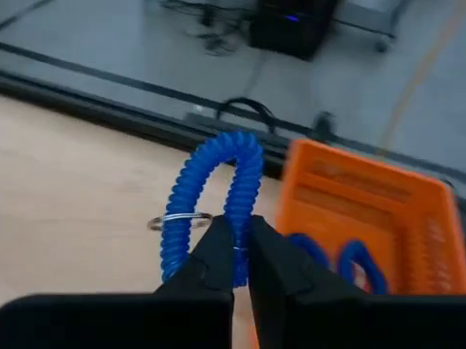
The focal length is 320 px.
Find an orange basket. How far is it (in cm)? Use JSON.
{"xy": [352, 199], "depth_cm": 25.3}
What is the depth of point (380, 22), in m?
2.489
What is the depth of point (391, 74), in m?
2.208
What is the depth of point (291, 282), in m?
0.062
